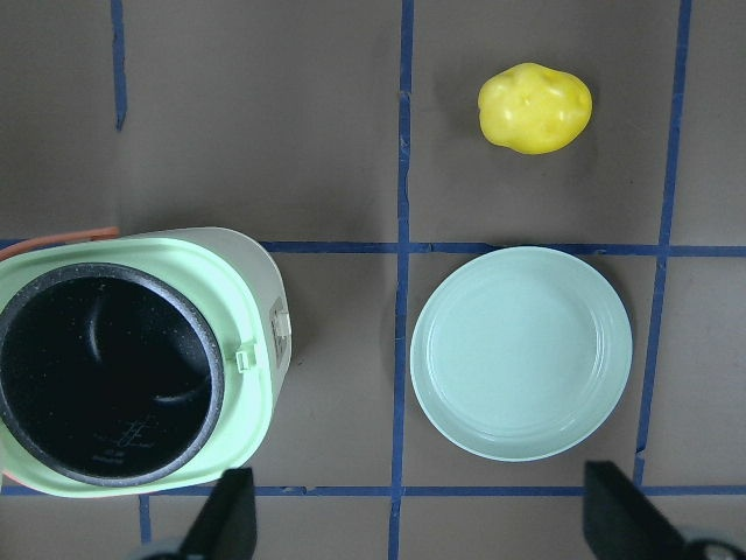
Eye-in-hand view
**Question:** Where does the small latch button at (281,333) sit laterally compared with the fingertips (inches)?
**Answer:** Left 3.2 in

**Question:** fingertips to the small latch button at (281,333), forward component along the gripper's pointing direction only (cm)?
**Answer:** About 23.3 cm

